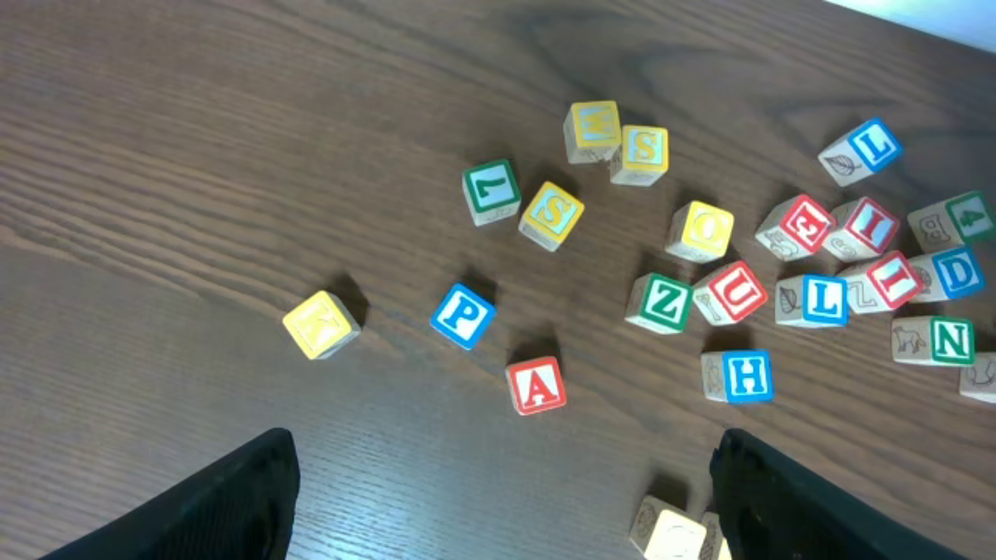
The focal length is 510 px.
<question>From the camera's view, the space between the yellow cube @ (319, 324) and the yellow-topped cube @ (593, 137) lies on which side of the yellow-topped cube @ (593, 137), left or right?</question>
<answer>Left</answer>
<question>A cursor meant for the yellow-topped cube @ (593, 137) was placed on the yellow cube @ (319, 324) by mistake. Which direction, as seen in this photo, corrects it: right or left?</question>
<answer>Right</answer>
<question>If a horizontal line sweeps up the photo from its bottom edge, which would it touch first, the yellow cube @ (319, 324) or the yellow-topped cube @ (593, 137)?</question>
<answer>The yellow cube</answer>
